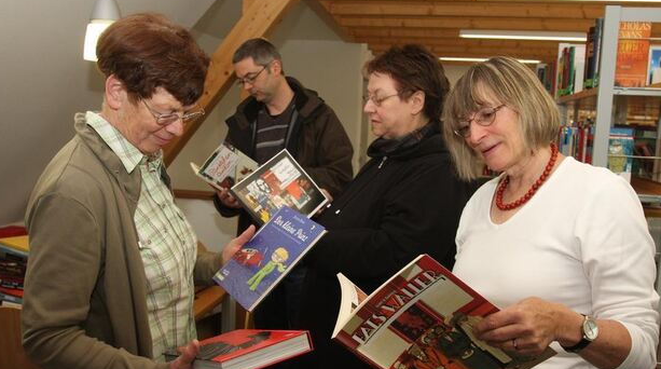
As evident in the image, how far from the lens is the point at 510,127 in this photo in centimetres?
130

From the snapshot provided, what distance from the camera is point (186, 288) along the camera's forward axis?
140 centimetres

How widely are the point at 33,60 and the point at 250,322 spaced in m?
1.61

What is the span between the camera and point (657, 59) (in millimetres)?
2564

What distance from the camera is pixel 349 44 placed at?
28.4 feet

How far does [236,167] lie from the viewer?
2.65m

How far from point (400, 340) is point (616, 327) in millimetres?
411

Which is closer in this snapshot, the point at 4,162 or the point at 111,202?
the point at 111,202

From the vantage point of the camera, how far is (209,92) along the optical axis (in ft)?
12.5

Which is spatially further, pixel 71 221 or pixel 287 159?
pixel 287 159

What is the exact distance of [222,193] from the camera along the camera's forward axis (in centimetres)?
271

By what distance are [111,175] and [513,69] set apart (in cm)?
93

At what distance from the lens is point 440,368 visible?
3.78 ft

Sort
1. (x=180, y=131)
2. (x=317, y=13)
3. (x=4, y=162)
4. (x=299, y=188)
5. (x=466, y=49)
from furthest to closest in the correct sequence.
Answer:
(x=466, y=49), (x=317, y=13), (x=4, y=162), (x=299, y=188), (x=180, y=131)

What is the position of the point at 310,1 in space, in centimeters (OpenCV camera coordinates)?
(-21, -188, 588)

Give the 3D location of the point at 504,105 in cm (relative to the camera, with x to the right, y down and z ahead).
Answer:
(40, -18, 131)

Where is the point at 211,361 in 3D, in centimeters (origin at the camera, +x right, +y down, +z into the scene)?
(-23, 35, 112)

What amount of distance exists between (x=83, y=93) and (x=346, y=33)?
526 cm

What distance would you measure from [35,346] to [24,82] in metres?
1.86

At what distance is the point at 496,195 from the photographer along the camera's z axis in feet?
4.67

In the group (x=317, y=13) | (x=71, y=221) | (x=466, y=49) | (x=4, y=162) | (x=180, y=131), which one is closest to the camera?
(x=71, y=221)

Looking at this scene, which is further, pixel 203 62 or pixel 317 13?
pixel 317 13

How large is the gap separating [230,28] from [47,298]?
241 inches
